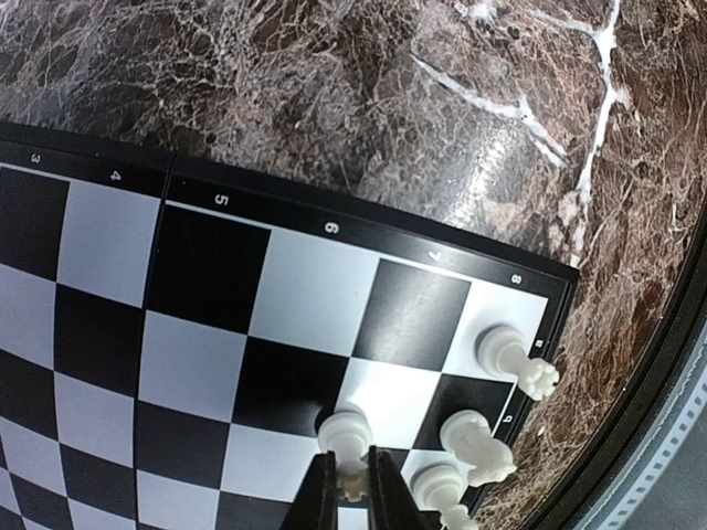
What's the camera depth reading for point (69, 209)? 9.2 centimetres
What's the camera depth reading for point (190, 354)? 10.5 centimetres
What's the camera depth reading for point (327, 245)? 10.6 centimetres
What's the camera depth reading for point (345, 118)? 11.5 centimetres
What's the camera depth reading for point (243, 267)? 10.3 centimetres
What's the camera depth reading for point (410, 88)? 11.7 centimetres
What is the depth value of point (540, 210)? 13.1 centimetres
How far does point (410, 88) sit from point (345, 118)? 2.5 centimetres
